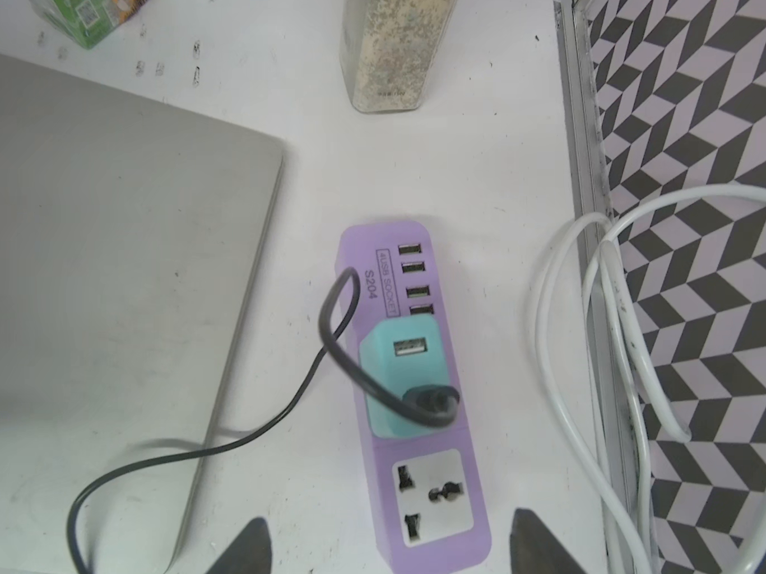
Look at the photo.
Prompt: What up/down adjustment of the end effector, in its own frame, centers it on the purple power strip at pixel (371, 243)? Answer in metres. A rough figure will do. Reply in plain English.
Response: The gripper's vertical error to the purple power strip at pixel (371, 243), expressed in its own frame, is 0.03 metres up.

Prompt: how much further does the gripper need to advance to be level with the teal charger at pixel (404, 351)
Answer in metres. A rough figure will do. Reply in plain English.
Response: The forward distance from the fingertips along the gripper's axis to the teal charger at pixel (404, 351) is 0.06 metres.

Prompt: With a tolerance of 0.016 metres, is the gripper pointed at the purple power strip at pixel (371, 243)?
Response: No.

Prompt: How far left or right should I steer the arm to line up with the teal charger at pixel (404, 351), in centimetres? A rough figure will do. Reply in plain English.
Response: The lateral shift required before the jaws line up with the teal charger at pixel (404, 351) is 1 centimetre to the right.

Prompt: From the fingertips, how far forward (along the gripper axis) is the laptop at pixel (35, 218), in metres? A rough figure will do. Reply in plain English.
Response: Looking down the gripper's axis, the fingertips are behind the laptop at pixel (35, 218) by 0.13 metres.

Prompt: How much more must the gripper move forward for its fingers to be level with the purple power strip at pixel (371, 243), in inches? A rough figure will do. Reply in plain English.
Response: Moving straight along its axis, the tool tip reaches the level of the purple power strip at pixel (371, 243) after 5 inches.

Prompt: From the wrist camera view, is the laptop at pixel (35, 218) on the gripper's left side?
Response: Yes.

